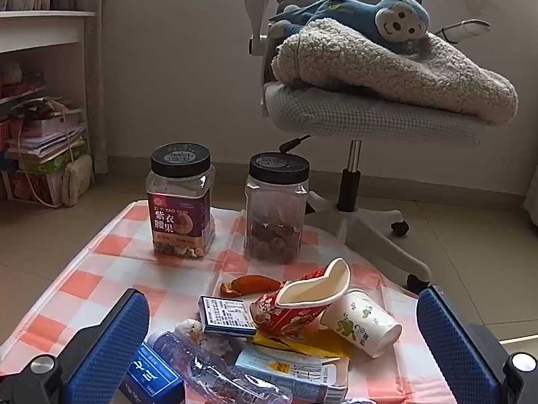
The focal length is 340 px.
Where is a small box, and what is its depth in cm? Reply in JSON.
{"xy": [227, 315], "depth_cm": 37.8}
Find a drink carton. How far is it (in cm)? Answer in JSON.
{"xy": [296, 370], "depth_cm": 33.4}
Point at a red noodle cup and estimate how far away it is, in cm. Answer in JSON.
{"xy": [299, 303], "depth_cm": 34.2}
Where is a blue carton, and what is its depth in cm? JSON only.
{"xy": [153, 387], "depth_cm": 25.9}
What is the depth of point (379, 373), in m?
0.361
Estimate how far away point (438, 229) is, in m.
1.235
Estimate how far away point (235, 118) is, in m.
1.356
